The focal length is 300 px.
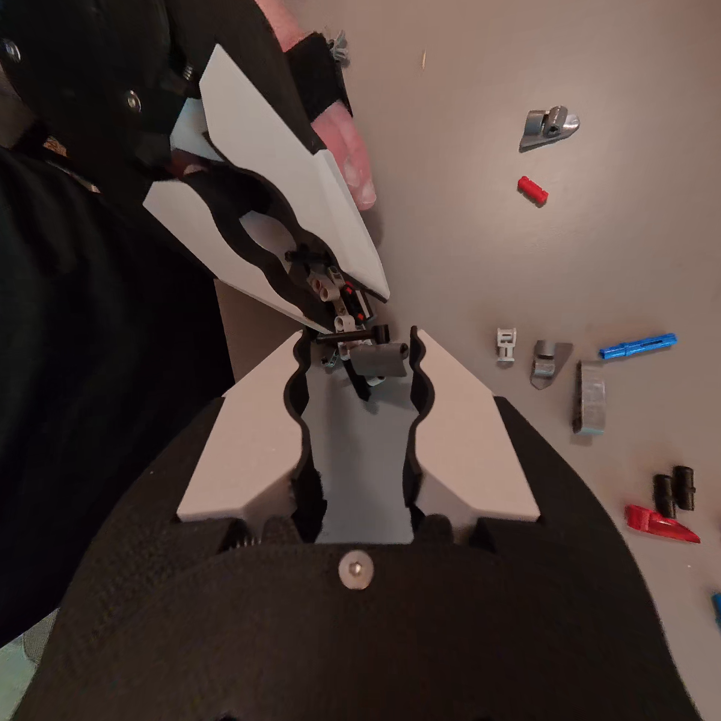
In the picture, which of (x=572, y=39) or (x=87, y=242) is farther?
(x=87, y=242)

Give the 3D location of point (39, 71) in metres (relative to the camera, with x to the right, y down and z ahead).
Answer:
(-0.112, -0.101, 0.105)

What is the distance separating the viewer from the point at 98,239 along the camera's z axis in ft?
0.642

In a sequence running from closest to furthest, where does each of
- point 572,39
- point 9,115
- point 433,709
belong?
point 433,709 → point 572,39 → point 9,115

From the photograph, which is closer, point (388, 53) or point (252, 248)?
point (252, 248)

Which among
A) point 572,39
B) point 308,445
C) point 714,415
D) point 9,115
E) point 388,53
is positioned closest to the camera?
point 308,445

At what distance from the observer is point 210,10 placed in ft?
0.293

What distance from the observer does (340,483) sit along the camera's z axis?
184 mm

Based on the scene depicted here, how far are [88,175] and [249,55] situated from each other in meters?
0.088

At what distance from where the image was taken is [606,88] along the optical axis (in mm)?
134

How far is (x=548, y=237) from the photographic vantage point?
14.3 centimetres

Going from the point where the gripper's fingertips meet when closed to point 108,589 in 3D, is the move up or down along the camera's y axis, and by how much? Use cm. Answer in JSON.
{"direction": "down", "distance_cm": 5.3}

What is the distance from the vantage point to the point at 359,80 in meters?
0.186

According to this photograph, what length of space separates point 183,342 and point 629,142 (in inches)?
10.94

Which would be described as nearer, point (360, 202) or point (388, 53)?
point (360, 202)

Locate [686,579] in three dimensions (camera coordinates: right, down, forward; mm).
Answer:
(130, 87, 120)

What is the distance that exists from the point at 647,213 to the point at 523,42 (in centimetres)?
10.5

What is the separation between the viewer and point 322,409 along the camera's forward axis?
191 mm

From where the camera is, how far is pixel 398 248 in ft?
0.568

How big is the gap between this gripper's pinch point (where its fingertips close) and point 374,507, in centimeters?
10.3

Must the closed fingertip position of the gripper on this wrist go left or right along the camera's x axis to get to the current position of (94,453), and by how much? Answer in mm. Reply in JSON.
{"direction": "left", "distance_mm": 165}

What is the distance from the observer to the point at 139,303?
0.207m

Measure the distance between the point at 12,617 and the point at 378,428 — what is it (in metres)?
0.239

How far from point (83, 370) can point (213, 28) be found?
7.25 inches

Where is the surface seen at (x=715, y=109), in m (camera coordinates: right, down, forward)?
(0.141, -0.099, 0.120)

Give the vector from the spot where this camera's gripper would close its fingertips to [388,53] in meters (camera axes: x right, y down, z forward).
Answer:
(0.016, -0.166, 0.026)

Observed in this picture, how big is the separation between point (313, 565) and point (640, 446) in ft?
0.483
